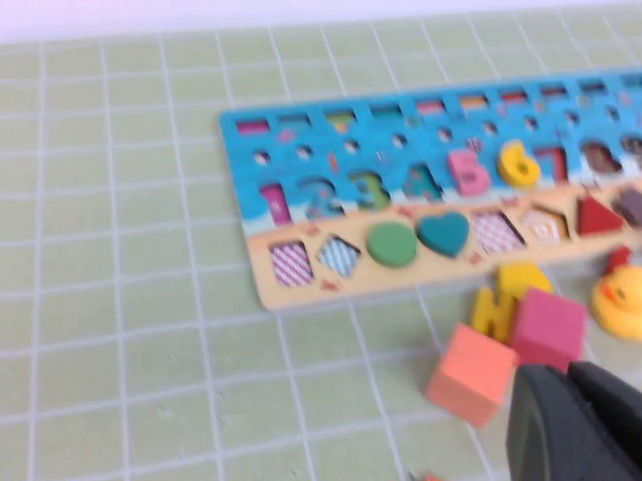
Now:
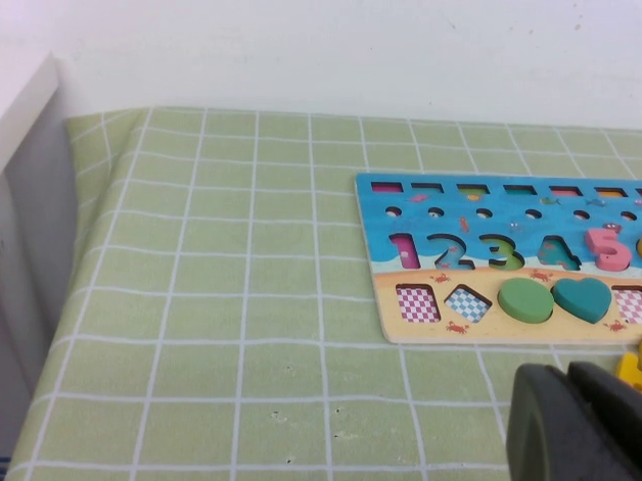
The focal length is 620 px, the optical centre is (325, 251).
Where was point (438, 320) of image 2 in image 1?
[311, 279]
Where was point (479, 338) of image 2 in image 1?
[351, 292]
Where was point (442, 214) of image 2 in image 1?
[310, 153]
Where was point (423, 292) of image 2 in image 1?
[296, 248]
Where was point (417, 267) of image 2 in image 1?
[288, 220]
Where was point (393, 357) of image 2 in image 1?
[271, 327]
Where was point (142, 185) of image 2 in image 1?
out of view
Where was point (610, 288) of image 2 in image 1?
[469, 218]
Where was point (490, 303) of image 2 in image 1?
[359, 252]
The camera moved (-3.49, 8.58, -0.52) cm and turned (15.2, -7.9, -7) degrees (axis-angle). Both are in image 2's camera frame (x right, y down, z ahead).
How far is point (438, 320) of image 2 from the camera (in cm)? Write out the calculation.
Match in image 1: (311, 279)
Lens distortion: small
Corrected for the turn = (311, 279) rotated by (-15.2, 7.9, 7) degrees = (385, 454)
Shift in y = 454 − 320 = 134 px
Pixels from centre = 454 − 251 = 203 px
Depth = (focal length × move down − pixels from centre × move ahead) ÷ shift = (620 × 8.58 − 203 × (-0.52)) ÷ 134 = (5319.6 − (-105.56)) ÷ 134 = 5425.16 ÷ 134 = 40.5 cm
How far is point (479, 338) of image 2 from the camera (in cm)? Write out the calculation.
Match in image 1: (351, 292)
Lens distortion: small
Corrected for the turn = (351, 292) rotated by (-15.2, 7.9, 7) degrees = (426, 475)
Shift in y = 475 − 338 = 137 px
Pixels from centre = 475 − 251 = 224 px
Depth = (focal length × move down − pixels from centre × move ahead) ÷ shift = (620 × 8.58 − 224 × (-0.52)) ÷ 137 = (5319.6 − (-116.48)) ÷ 137 = 5436.08 ÷ 137 = 39.7 cm
